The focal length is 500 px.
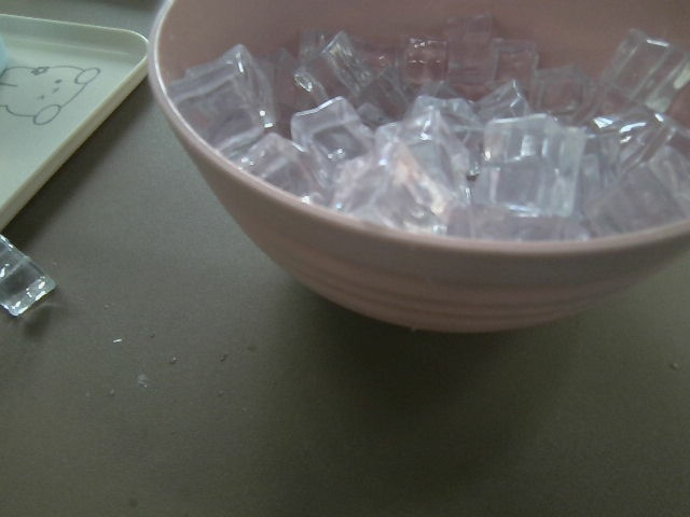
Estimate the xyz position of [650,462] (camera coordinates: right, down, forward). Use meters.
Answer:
(0.104, 0.069, 0.171)

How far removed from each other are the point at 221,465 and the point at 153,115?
0.210 m

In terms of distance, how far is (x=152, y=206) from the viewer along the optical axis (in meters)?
0.248

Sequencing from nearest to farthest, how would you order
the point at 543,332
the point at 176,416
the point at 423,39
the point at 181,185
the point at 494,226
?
the point at 494,226 < the point at 176,416 < the point at 543,332 < the point at 423,39 < the point at 181,185

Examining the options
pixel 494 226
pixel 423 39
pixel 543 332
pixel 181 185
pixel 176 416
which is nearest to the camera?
pixel 494 226

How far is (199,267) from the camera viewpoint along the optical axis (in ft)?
0.737

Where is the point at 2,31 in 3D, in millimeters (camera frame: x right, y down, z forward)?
(-236, -158, 342)

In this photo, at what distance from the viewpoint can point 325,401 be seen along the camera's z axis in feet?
0.607

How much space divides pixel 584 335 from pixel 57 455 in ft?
0.662

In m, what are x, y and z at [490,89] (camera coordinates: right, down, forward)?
(0.062, -0.074, 0.215)

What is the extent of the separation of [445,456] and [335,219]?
0.346 feet

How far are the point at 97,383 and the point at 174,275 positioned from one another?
0.055 m

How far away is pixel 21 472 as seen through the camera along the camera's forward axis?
0.558 ft

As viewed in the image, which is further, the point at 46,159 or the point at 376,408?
the point at 46,159

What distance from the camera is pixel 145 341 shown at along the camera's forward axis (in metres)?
0.201

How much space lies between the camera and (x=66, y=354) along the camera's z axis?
0.649 ft

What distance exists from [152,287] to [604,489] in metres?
0.189

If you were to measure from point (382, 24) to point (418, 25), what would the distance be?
0.057ft

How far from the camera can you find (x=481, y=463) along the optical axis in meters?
0.171

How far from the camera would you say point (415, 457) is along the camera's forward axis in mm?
172

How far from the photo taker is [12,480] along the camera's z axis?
0.168m

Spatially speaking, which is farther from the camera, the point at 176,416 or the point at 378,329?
the point at 378,329
